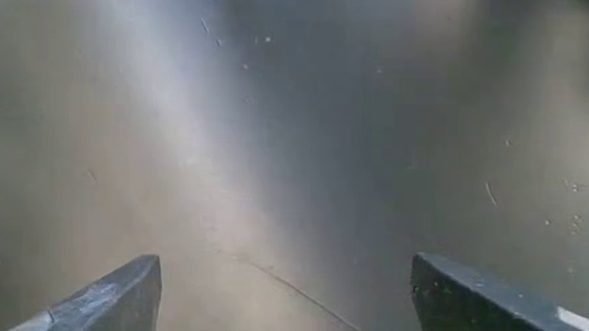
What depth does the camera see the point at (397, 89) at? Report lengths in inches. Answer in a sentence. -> The point at (397, 89) appears at a camera distance of 9.1 inches.
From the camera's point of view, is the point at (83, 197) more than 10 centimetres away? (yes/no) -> yes
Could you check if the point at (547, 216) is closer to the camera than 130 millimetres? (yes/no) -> no
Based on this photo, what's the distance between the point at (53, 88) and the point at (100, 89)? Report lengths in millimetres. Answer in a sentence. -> The vector from the point at (53, 88) to the point at (100, 89) has a length of 31 millimetres.
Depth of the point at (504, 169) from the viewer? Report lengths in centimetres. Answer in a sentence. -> The camera is separated from the point at (504, 169) by 20.6 centimetres.
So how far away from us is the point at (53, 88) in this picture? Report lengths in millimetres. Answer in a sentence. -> The point at (53, 88) lies at roughly 250 millimetres from the camera.
